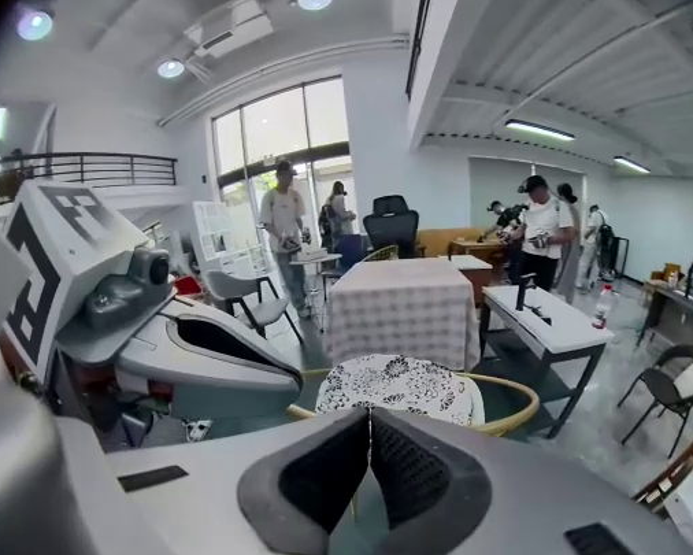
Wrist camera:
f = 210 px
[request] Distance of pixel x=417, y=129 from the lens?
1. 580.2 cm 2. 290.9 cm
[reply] 2
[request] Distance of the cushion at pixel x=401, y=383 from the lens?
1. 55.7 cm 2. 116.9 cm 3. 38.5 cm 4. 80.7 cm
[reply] 1
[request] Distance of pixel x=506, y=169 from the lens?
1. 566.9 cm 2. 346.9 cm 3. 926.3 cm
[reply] 2
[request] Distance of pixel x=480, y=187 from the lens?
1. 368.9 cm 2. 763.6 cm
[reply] 1
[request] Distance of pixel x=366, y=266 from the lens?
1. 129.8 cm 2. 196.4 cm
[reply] 1
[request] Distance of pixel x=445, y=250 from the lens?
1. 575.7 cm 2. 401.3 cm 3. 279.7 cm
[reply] 2
